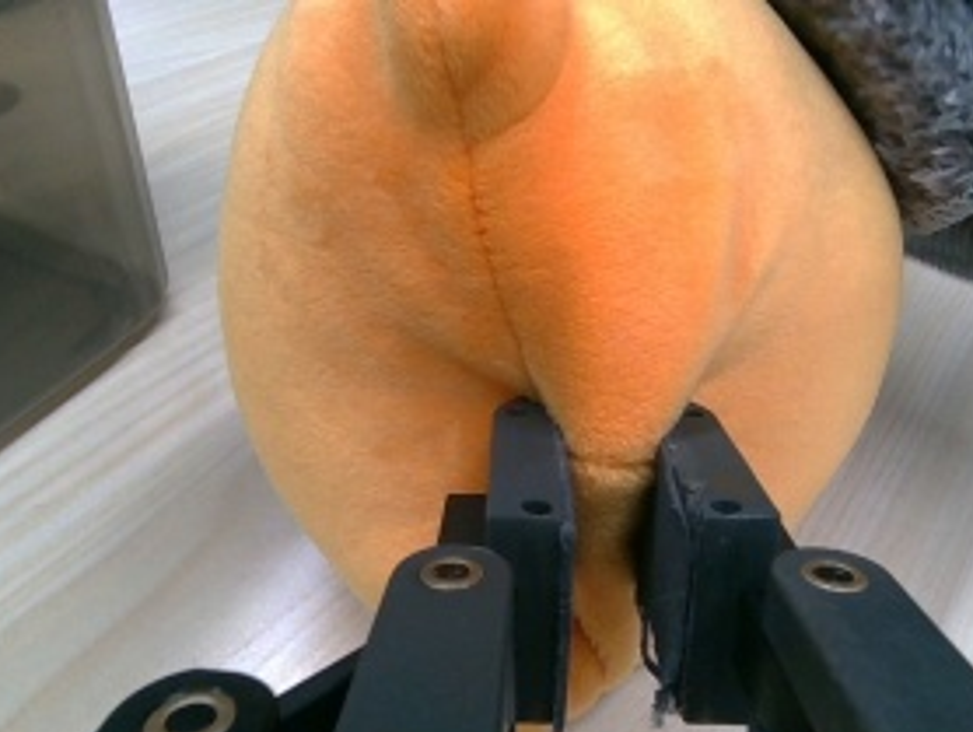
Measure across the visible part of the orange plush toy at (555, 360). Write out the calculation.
Actual size ~ 10.5 cm
Edge pixels: (229, 360), (887, 360)
Size in the image = 887 - 229 = 658 px
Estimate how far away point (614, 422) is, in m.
0.089
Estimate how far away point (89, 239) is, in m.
0.189
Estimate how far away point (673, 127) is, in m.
0.081
